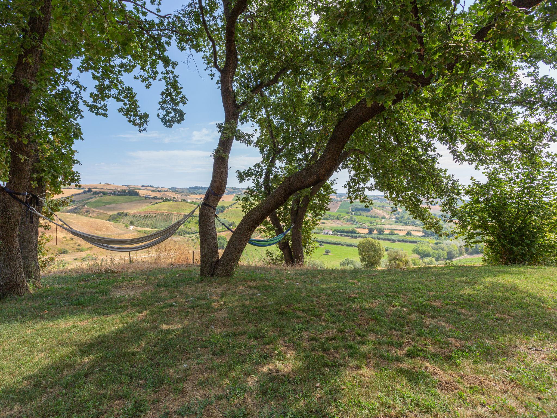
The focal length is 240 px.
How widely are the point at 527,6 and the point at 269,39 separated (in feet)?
15.4

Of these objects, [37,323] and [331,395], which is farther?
[37,323]

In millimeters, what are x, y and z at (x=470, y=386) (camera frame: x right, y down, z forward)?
(1493, 1379, 1847)

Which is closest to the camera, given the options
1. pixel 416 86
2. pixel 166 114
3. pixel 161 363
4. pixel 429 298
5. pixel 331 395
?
pixel 331 395

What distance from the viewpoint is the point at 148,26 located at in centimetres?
554

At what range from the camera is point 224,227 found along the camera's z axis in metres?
5.94

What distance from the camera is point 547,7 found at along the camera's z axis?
2.07m

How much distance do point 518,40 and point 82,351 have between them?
17.3ft

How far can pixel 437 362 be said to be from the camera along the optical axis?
2172 mm

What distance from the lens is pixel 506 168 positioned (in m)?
7.49

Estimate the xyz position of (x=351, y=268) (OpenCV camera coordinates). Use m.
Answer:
(2.36, 1.92, 7.66)

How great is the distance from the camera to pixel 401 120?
18.1ft

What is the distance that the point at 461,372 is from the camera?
2.01 m

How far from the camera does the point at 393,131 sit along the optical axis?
4.83m

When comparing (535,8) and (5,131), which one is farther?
(5,131)

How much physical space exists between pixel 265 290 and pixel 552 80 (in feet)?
28.1

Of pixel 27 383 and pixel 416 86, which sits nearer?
pixel 27 383

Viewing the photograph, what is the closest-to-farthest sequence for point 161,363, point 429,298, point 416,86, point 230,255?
point 161,363 < point 416,86 < point 429,298 < point 230,255

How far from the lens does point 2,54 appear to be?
13.3ft

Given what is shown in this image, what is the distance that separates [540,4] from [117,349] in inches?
209

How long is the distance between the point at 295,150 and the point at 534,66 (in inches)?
256

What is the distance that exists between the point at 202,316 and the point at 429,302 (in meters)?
3.41

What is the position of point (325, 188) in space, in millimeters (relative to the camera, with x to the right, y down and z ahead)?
(1904, -822, 9633)
